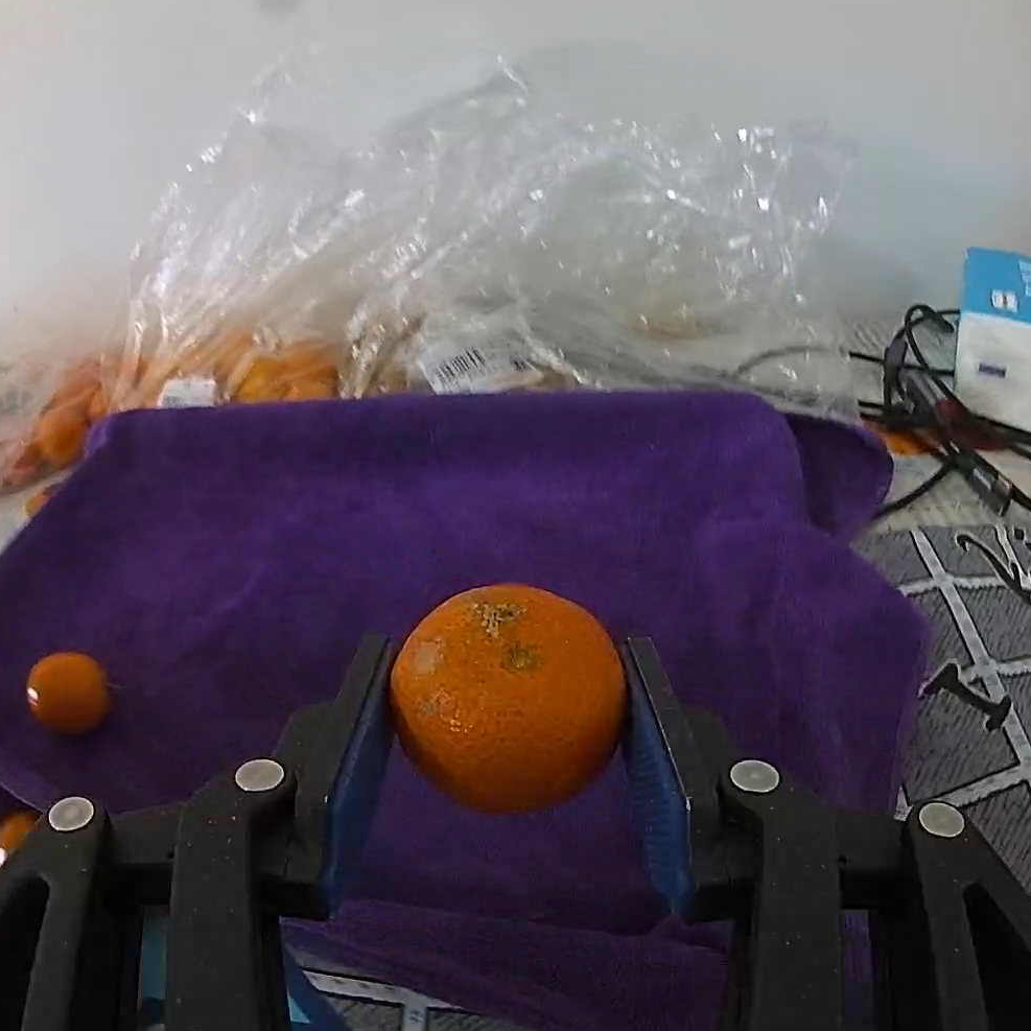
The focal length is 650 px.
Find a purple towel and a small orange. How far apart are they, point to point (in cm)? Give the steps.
Purple towel: pixel (224, 554), depth ≈ 26.3 cm
Small orange: pixel (508, 690), depth ≈ 9.3 cm
Gap in the image plane ≈ 12.4 cm
Depth gap = 26.3 − 9.3 = 17.0 cm
Straight-line distance = √(gap in the image plane² + depth gap²) = √(12.4² + 17.0²) = 21.0 cm
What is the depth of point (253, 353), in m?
0.349
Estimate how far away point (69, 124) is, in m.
0.340
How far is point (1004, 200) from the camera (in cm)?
32.1
